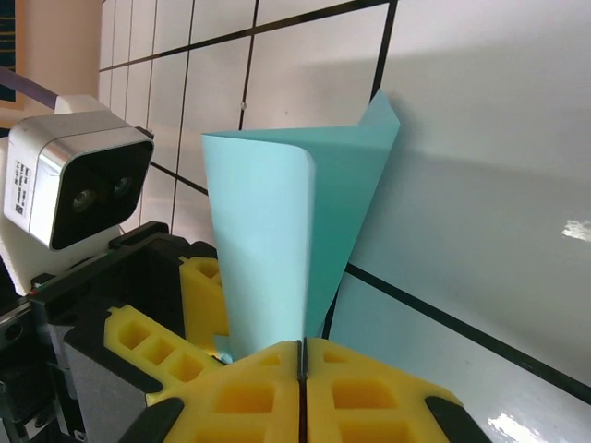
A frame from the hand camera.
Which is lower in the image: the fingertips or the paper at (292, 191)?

The fingertips

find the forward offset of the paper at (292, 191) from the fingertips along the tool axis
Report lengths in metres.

About 0.024 m

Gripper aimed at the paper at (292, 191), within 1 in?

No

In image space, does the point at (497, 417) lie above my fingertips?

No

